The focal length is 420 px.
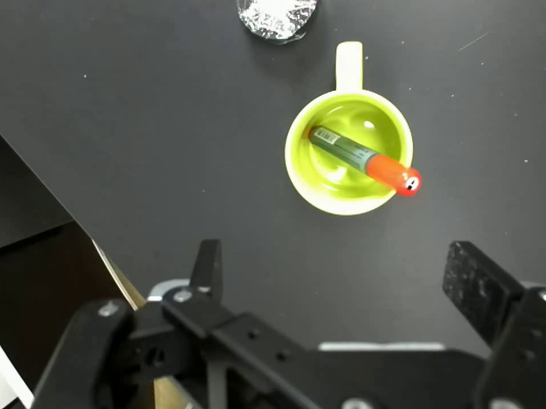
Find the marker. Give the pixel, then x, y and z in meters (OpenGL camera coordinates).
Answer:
(360, 157), at (0.062, 0.034, -0.299)

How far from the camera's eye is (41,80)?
0.447m

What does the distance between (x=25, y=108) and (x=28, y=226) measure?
425mm

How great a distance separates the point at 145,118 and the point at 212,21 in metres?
0.117

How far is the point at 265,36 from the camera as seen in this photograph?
0.365 m

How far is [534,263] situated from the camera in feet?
1.229

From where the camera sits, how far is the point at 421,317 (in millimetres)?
408

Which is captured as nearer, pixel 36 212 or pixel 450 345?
pixel 450 345

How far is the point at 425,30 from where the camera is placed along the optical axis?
1.160ft

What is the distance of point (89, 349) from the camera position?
9.1 centimetres

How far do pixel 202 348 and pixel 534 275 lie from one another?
0.373 meters

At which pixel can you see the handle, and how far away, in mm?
[349, 66], 309 mm

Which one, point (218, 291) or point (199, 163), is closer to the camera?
point (218, 291)

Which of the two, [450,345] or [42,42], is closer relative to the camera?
[450,345]

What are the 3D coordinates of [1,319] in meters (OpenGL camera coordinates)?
(-0.597, -0.253, -0.895)

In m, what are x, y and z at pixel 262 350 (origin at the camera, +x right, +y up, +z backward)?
(-0.002, -0.030, -0.086)

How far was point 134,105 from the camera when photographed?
1.404 feet

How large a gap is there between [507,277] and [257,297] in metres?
0.332

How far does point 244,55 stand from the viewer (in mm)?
392

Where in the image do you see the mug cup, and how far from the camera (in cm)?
(341, 205), 31.0 cm
